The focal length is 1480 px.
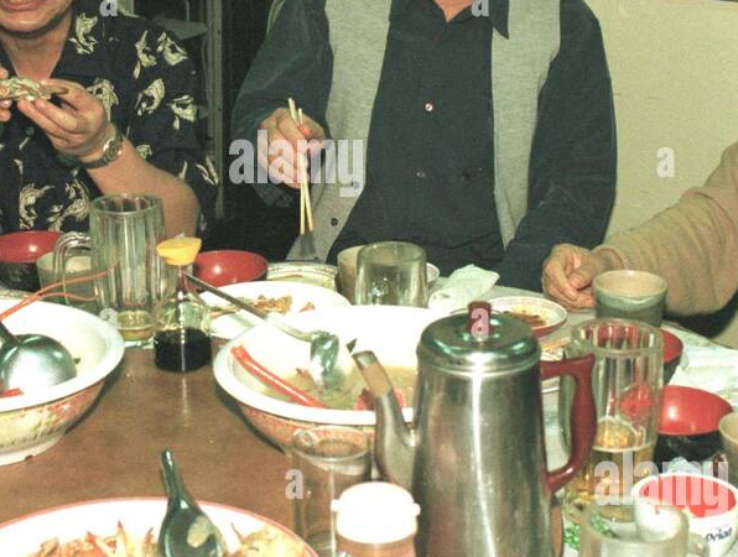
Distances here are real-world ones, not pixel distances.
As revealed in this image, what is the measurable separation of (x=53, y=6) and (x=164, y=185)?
416mm

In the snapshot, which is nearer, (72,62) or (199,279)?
(199,279)

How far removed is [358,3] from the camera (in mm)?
3135

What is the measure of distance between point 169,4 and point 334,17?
2.24m

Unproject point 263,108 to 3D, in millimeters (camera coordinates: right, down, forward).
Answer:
(-225, -362, 3122)

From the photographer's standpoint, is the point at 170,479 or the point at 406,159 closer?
the point at 170,479

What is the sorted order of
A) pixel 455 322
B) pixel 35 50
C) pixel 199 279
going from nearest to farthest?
1. pixel 455 322
2. pixel 199 279
3. pixel 35 50

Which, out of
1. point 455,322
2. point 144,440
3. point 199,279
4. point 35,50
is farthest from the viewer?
point 35,50

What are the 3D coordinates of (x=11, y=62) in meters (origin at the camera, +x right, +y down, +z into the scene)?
(-0.72, -0.44, 2.94)

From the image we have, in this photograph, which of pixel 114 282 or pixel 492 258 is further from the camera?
pixel 492 258

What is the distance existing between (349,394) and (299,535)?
1.10 feet

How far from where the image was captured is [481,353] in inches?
56.5

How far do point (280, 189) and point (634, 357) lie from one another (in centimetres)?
148

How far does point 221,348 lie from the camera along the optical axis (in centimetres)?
207

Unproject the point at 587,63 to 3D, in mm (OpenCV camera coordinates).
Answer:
(455, -449, 3095)

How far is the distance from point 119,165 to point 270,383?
101 centimetres

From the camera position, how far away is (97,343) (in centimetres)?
191

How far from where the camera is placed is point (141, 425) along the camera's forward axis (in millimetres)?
1877

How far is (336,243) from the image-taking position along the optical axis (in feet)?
10.4

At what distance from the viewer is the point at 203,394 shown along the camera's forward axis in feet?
6.47

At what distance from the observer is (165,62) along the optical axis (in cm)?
300

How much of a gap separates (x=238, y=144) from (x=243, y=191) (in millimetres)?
2699

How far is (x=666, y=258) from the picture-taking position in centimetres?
263
